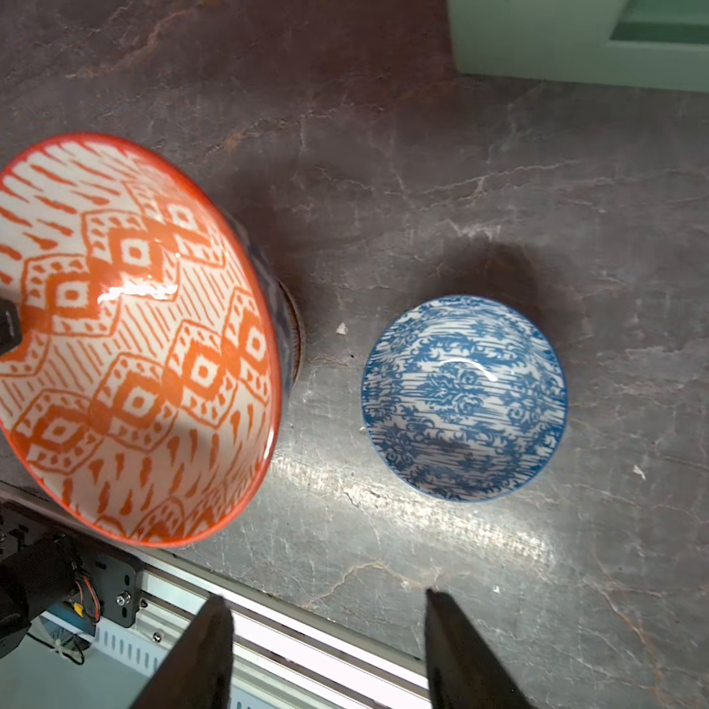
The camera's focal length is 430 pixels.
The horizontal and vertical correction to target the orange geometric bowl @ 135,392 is 0.079 metres left and 0.002 metres up.
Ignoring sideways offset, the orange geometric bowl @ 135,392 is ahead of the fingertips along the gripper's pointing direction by 0.094 metres.
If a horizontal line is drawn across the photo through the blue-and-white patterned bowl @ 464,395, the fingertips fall below it.
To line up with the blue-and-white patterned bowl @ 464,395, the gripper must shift right.
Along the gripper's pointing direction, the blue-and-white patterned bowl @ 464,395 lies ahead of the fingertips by 0.205 metres.
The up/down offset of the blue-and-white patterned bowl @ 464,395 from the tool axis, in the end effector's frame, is 0.059 metres down.
